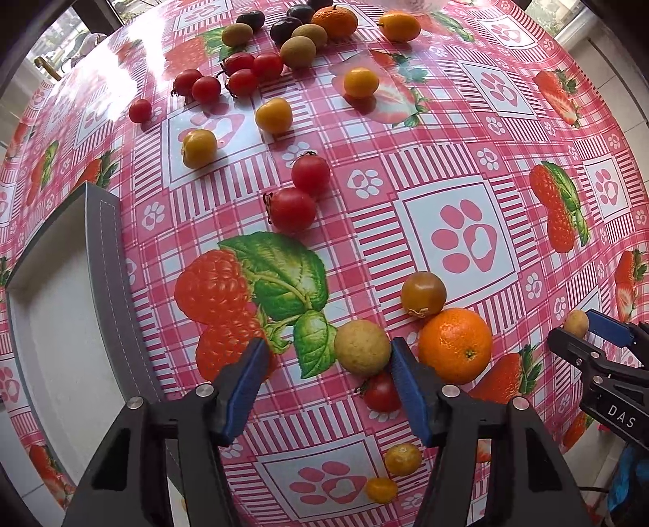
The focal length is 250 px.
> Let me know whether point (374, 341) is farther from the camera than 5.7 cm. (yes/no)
Yes.
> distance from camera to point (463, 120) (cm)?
13.7 cm or so.
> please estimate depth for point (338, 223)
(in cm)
It's roughly 12.9 cm from the lens.
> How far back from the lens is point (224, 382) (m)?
Estimated at 0.078 m.
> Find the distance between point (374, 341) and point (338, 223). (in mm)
It's about 63 mm.
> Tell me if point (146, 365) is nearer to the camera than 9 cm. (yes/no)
No.
